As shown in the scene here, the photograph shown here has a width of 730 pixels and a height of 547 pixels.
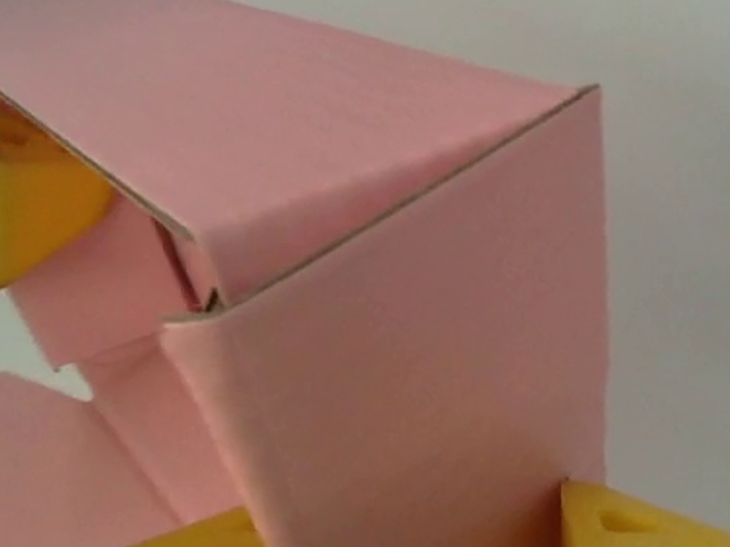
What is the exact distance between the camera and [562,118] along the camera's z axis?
67 millimetres

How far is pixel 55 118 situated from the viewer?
0.08 metres

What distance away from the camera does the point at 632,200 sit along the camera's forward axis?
36.5 centimetres

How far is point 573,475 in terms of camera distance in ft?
0.29

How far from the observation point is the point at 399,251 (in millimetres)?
60

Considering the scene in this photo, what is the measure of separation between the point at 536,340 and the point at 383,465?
0.02 meters

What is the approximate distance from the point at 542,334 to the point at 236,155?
3.4 cm

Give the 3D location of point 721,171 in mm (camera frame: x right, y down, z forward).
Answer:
(175, -50, 358)

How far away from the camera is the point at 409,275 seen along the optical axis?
62mm

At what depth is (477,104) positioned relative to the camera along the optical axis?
69 mm

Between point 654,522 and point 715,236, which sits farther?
point 715,236

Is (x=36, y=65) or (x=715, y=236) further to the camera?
(x=715, y=236)

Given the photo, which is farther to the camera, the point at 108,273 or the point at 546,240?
the point at 108,273

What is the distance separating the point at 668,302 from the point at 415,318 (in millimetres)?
299

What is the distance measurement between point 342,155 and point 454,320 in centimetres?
1.7

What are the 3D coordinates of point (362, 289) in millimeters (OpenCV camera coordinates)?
(0, 1, 59)

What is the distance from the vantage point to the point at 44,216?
178 mm
